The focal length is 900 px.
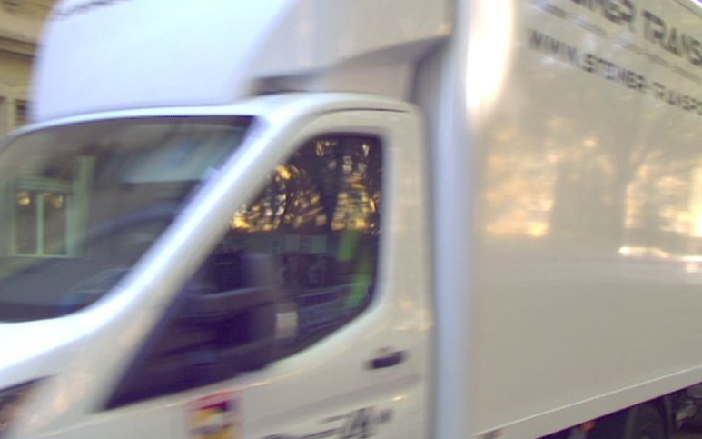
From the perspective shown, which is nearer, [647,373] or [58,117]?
[58,117]

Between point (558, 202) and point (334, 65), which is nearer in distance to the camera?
point (334, 65)

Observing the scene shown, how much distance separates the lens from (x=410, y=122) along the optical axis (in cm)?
356

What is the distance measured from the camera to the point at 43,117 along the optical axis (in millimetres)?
3886

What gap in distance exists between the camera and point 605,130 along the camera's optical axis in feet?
15.3

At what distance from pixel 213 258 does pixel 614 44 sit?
2902mm

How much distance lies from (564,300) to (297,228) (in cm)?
180

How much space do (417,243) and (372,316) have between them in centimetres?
40

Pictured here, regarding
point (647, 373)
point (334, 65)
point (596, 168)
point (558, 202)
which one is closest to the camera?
point (334, 65)

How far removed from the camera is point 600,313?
469 centimetres

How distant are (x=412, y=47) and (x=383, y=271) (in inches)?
36.2

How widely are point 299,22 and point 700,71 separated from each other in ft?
11.5

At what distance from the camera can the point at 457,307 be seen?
144 inches

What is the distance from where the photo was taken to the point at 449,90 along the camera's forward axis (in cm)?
371

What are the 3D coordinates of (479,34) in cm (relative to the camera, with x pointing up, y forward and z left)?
(71, 369, -51)

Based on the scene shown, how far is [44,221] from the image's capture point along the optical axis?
9.44 feet

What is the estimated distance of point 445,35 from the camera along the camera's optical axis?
3699 millimetres

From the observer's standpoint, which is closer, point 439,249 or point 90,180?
point 90,180

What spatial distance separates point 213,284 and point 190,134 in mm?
538

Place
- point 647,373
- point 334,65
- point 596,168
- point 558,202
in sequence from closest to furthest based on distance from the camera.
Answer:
point 334,65 < point 558,202 < point 596,168 < point 647,373

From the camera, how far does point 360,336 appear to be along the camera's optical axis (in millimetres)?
3217

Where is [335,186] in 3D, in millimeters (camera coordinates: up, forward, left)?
(120, 3497, 63)

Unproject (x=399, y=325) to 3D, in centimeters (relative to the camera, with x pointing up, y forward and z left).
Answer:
(-38, 339, -18)
